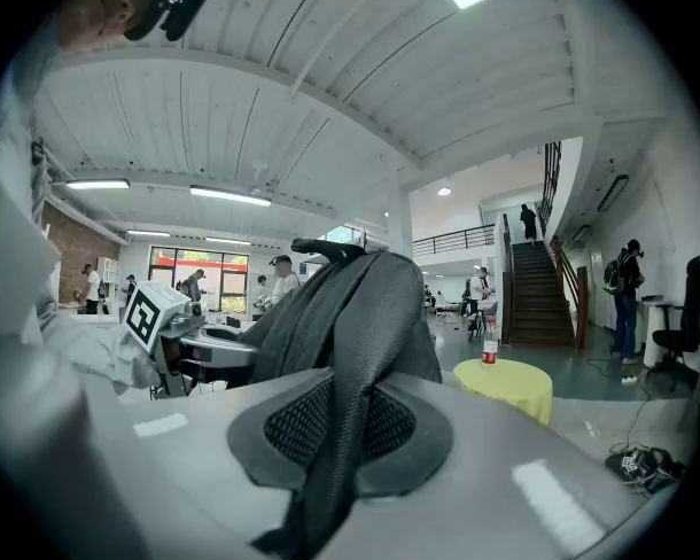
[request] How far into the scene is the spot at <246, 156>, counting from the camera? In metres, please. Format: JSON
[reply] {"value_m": 1.63}
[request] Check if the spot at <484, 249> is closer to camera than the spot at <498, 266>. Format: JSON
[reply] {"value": false}
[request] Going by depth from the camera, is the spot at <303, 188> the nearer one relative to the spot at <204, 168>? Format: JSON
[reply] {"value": false}
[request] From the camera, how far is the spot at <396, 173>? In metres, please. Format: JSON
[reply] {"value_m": 2.06}
